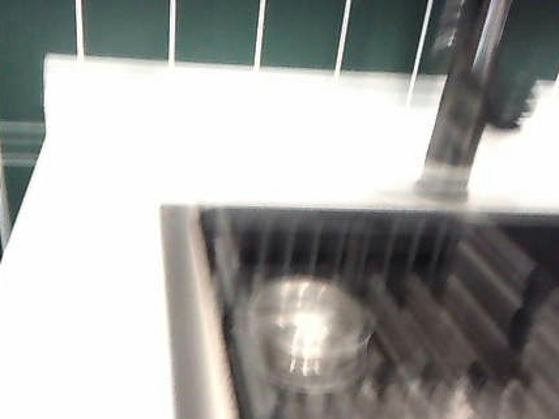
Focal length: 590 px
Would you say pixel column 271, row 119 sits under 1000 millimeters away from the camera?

Yep

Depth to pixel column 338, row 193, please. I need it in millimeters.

That's 448 millimeters.

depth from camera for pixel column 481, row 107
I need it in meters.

0.453 meters, roughly.

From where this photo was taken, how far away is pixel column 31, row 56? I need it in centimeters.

Pixel column 31, row 56 sits about 49.3 centimeters away.

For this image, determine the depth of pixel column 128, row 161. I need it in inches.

The camera is 18.1 inches from pixel column 128, row 161.

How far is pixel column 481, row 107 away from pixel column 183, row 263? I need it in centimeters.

About 26.2 centimeters.

